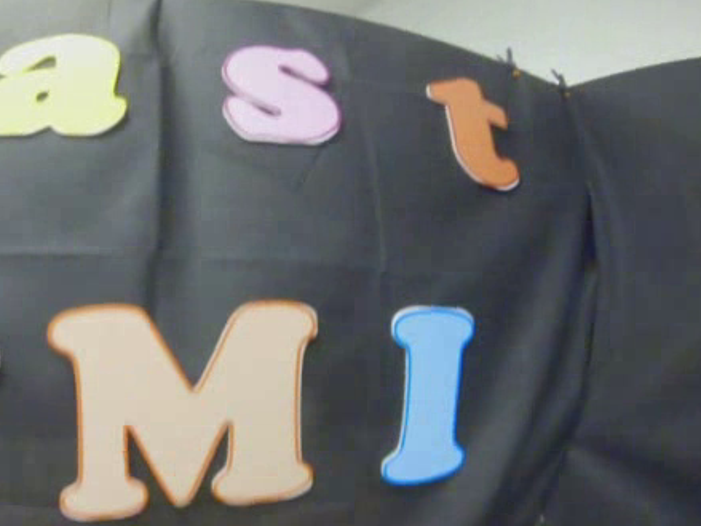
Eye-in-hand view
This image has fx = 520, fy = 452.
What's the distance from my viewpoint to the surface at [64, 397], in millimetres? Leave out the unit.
557
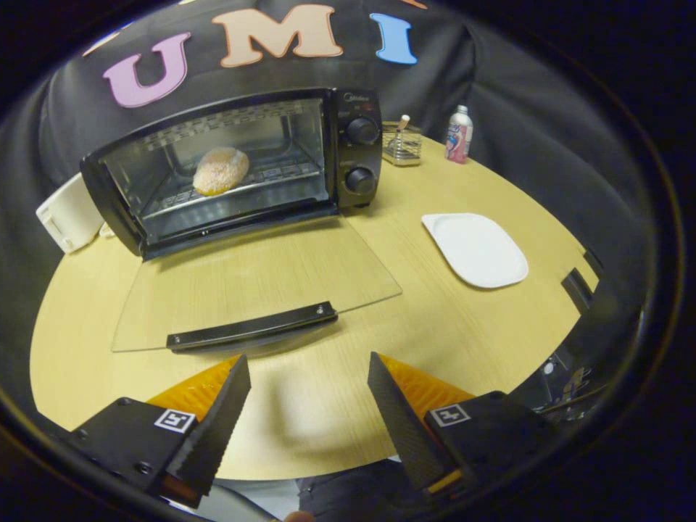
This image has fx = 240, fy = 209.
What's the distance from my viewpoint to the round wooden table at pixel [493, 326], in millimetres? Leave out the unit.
220
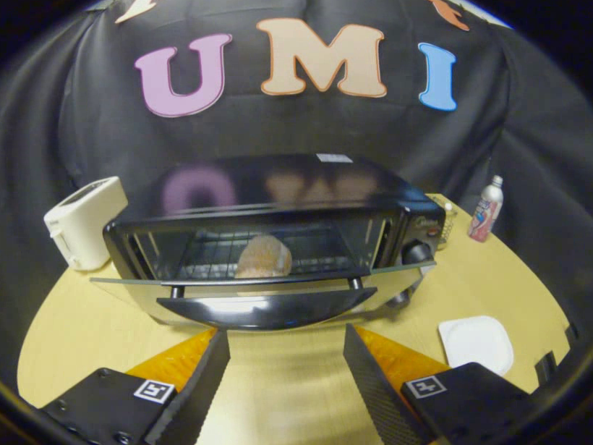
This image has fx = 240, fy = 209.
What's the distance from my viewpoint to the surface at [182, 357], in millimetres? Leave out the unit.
90
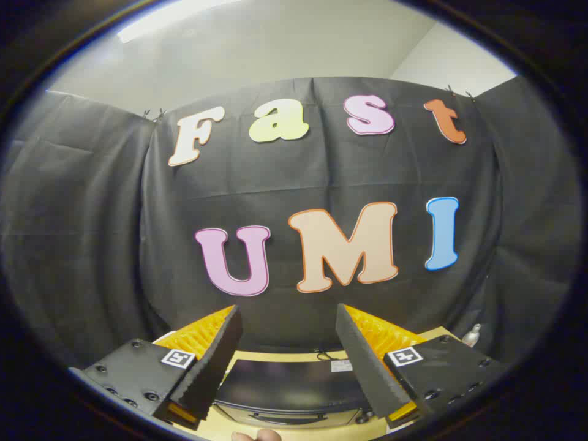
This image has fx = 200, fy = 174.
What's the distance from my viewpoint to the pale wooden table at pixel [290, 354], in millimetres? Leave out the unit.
632
